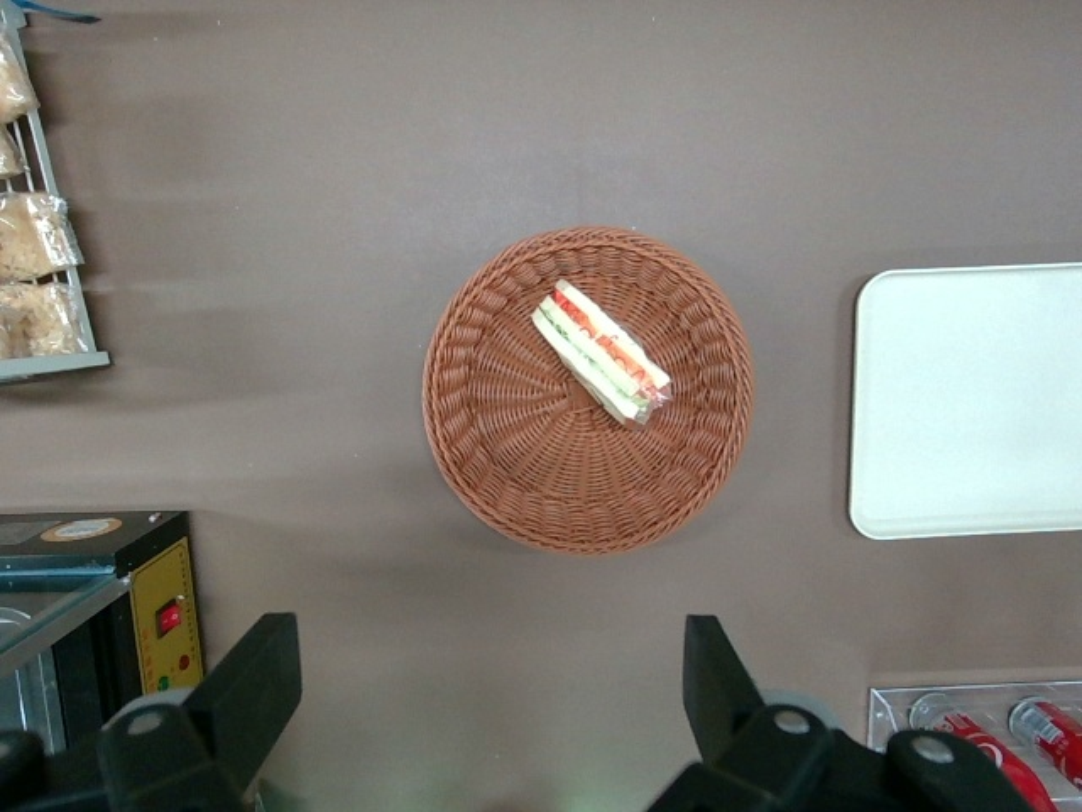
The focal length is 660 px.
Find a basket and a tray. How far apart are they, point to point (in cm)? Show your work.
Basket: pixel (508, 455), depth ≈ 62.9 cm
Tray: pixel (972, 396), depth ≈ 64.0 cm
Gap across the image ≈ 45.9 cm
Depth gap = 64.0 - 62.9 = 1.1 cm
Distance = sqrt(gap across the image^2 + depth gap^2) = sqrt(45.9^2 + 1.1^2) = 45.9 cm
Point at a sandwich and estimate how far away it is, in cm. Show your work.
Pixel: (601, 352)
Edge pixels: (577, 375), (624, 331)
Size in pixels = sqrt((624 - 577)^2 + (375 - 331)^2) = 64 px
Actual size ≈ 5.2 cm
Depth = focal length * actual size / size in pixels = 660 * 5.2 / 64 = 53.6 cm
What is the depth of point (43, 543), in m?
0.548
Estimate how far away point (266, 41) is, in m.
0.577
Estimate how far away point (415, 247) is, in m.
0.608
